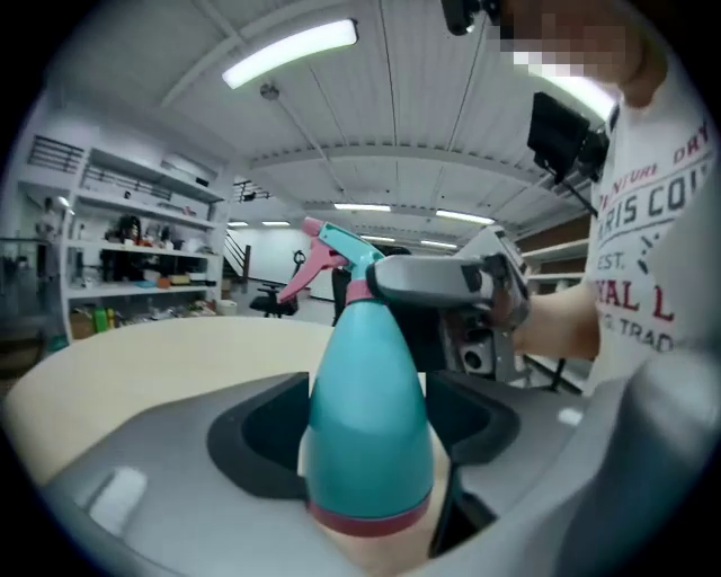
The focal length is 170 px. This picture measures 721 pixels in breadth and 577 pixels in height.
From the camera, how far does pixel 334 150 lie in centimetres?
211.2

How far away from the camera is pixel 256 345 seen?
0.449 meters

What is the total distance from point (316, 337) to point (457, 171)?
122.53 inches

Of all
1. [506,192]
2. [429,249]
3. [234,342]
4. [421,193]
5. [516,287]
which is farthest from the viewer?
[429,249]

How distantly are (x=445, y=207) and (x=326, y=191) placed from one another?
2.835 m

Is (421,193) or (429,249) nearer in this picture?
(421,193)

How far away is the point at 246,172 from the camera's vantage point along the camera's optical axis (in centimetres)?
245.6

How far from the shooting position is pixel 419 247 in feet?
18.741

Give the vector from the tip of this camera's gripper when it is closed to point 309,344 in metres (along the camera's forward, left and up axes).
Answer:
(0.427, 0.192, -0.135)

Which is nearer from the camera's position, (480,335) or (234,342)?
(480,335)

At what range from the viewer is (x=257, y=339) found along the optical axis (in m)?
0.485

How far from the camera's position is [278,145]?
206.3 centimetres

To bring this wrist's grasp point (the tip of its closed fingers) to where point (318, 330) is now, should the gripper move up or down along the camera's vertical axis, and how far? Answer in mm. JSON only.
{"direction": "down", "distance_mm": 118}

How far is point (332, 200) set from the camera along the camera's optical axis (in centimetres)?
410.1

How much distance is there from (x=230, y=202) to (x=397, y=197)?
3.240m

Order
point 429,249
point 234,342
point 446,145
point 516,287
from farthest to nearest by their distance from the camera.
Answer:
point 429,249 > point 446,145 > point 234,342 > point 516,287

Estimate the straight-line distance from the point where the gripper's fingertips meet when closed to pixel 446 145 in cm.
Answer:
276.6

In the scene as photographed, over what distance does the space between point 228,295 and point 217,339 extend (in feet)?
10.659

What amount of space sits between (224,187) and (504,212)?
215.61 inches

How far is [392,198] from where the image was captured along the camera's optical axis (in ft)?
11.925

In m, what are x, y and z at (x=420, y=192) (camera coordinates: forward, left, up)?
(3.122, -1.155, 1.972)

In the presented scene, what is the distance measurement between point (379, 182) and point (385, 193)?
45.4 cm

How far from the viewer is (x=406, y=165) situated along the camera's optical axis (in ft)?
7.743

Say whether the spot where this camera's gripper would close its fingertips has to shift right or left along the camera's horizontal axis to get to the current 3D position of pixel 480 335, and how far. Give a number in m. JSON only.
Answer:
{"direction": "right", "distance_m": 0.096}

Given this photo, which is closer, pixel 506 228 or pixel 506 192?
pixel 506 192

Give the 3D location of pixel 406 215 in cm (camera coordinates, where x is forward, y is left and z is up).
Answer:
(407.5, -106.3, 184.7)

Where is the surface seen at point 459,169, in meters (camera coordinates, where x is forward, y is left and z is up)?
(2.148, -1.488, 1.868)
